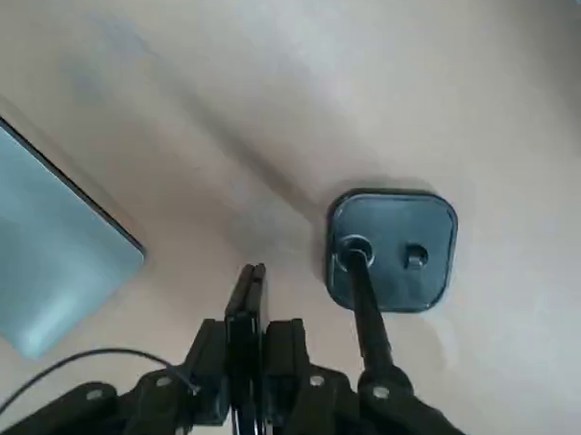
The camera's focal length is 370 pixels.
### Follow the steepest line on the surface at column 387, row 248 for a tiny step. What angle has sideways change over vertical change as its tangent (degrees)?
89

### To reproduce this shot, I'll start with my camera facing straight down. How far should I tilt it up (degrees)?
20

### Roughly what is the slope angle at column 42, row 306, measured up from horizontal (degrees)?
1

